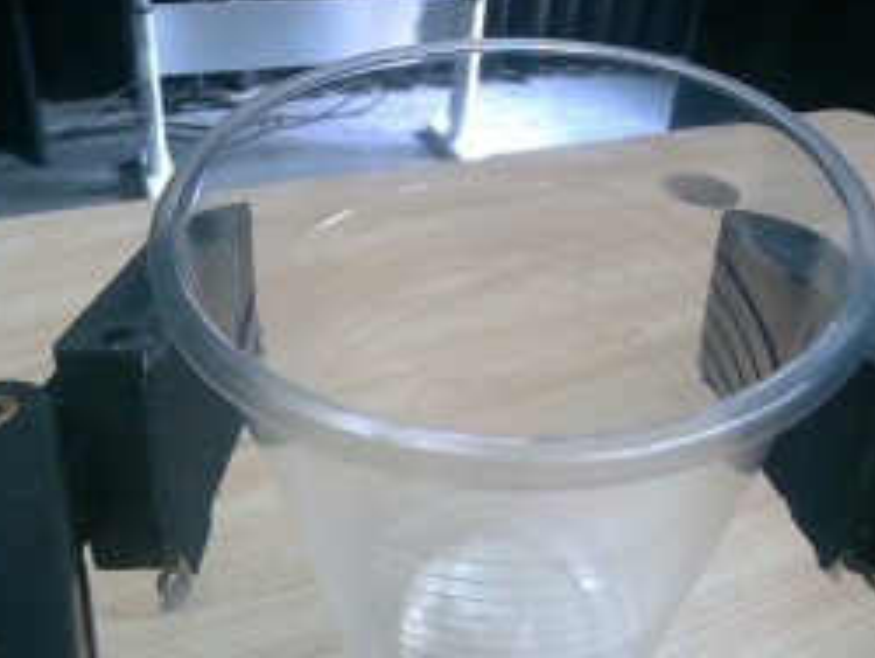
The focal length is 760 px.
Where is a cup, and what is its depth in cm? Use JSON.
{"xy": [554, 502], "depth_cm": 6.1}
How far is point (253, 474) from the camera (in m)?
0.259
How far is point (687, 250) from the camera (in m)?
0.111
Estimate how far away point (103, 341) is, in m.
0.072
